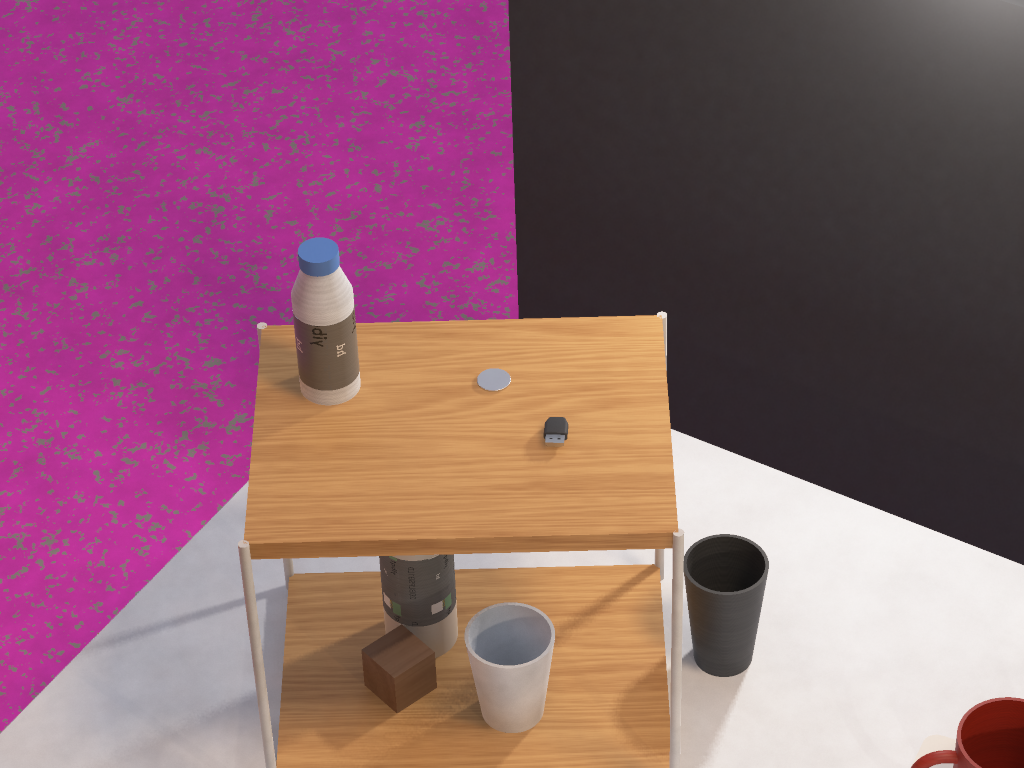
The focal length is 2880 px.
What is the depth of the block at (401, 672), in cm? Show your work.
True size ≈ 5.7 cm
Edge pixels: (380, 638), (418, 698)
Size in pixels = √((418 - 380)² + (698 - 638)²) = 71 px
Depth = focal length · true size / size in pixels = 2880 · 5.7 / 71 = 231.2 cm
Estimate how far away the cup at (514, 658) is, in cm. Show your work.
True size ≈ 10.2 cm
Edge pixels: (502, 603), (531, 727)
Size in pixels = √((531 - 502)² + (727 - 603)²) = 127 px
Depth = focal length · true size / size in pixels = 2880 · 10.2 / 127 = 231.3 cm
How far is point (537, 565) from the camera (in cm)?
245.9
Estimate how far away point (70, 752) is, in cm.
231.4
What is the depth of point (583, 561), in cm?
246.1
